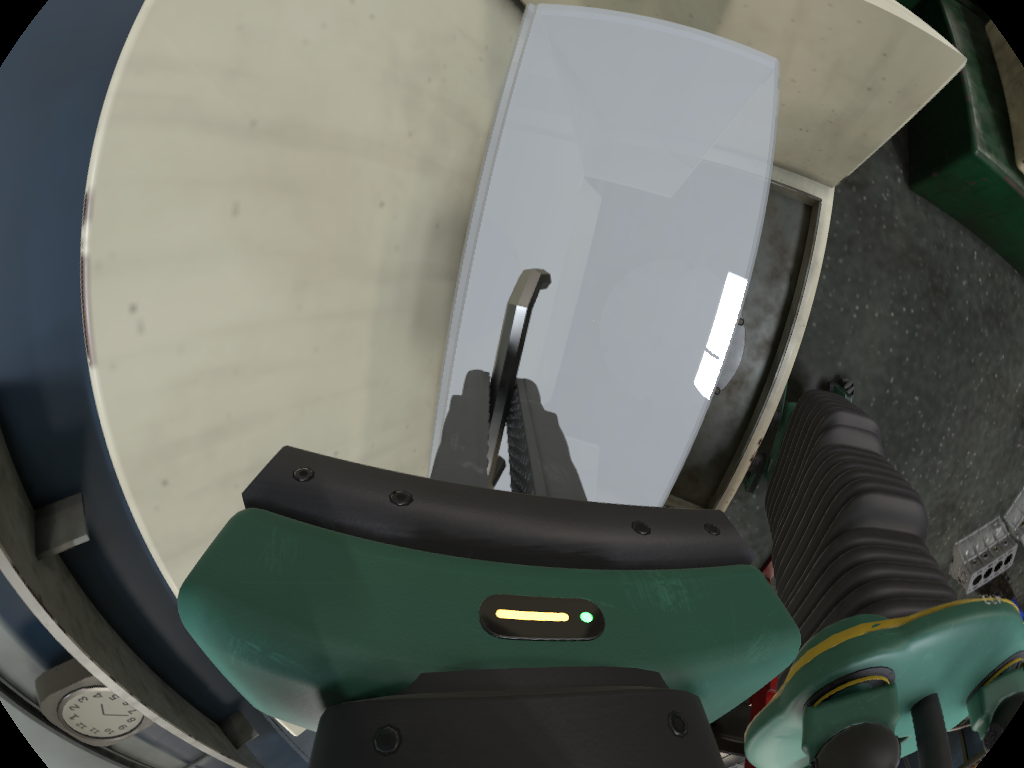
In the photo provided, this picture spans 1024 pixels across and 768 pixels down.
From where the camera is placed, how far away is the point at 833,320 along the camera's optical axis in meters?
1.104

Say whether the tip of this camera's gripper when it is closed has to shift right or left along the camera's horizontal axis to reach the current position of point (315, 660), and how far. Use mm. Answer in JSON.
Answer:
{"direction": "left", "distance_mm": 17}

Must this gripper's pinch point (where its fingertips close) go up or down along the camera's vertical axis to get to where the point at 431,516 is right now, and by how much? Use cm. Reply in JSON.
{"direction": "down", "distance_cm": 1.8}

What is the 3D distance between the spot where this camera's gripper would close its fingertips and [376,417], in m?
0.303

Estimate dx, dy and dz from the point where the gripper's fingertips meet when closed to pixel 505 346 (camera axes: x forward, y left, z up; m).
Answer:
(-0.022, -0.004, 0.023)

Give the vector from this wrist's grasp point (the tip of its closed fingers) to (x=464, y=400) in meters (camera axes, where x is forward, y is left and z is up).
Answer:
(-0.046, 0.011, 0.000)

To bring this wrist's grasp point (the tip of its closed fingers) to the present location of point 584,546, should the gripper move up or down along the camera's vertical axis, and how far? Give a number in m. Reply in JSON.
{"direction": "down", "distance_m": 0.025}

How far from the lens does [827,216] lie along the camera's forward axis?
0.522 meters

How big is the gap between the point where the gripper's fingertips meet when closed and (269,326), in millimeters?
228

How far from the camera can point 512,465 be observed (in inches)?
5.41

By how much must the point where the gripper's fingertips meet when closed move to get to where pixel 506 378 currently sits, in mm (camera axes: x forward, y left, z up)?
(-17, -5, 9)

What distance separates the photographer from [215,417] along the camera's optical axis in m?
0.240

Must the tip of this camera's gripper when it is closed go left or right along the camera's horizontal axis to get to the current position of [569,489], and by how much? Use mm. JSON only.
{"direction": "right", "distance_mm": 23}

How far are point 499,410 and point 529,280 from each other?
2.48 inches

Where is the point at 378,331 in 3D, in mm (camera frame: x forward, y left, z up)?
(391, 152, 60)

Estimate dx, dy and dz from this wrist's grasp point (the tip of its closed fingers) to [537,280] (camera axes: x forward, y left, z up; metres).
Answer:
(-0.022, -0.019, 0.054)

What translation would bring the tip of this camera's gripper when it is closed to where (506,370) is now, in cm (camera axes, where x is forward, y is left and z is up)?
(-1.9, -0.5, 1.2)

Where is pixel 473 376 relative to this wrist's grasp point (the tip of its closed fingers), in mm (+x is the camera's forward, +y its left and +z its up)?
(-18, 11, 10)
